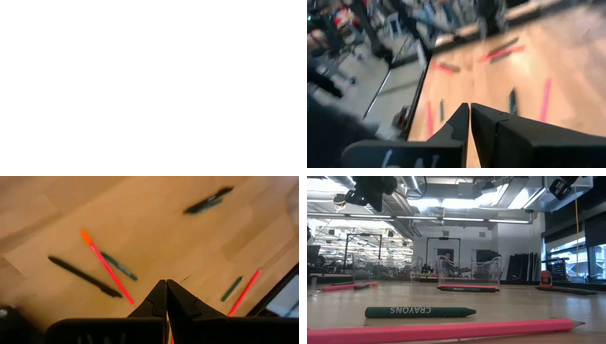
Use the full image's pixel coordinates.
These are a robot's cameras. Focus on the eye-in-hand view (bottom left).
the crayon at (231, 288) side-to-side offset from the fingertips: Right by 8.2in
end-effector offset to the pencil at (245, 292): Right by 10.1in, down by 6.7in and forward by 10.8in
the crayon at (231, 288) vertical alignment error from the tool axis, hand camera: Down by 6.0in
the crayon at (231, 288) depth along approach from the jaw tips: 10.4in
